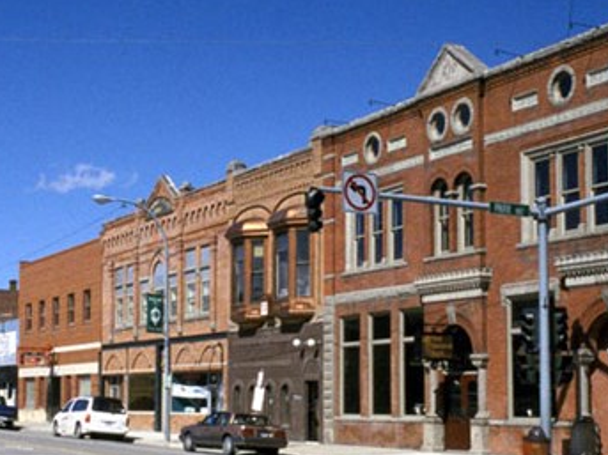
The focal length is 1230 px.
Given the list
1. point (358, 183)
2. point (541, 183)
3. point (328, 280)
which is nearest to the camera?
point (358, 183)

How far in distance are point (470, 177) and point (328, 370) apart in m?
9.19

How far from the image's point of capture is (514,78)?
33020 millimetres

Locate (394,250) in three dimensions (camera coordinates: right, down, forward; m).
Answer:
(2.77, 0.71, 37.71)

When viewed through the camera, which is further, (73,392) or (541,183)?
(73,392)

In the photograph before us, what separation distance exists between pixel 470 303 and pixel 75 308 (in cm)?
3438

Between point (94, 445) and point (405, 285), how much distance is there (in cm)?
1158

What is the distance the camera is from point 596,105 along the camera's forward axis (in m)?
30.1

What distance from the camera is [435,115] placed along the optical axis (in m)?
36.1

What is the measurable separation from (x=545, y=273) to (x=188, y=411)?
1015 inches

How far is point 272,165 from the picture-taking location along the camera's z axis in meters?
44.7

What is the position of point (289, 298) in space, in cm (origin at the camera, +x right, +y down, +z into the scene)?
(-49, 245, 4231)

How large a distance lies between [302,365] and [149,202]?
16.5 meters

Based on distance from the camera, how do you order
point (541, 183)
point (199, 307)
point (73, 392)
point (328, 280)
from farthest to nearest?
point (73, 392) → point (199, 307) → point (328, 280) → point (541, 183)

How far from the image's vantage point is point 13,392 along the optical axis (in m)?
71.9

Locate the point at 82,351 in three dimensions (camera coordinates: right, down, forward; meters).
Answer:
(-11.28, 6.32, 62.15)

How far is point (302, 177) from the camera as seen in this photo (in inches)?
1686

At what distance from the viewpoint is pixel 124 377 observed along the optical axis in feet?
186

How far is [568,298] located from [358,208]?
6.98 metres

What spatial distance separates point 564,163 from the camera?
3137cm

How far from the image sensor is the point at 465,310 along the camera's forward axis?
33.9m

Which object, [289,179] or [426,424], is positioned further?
[289,179]
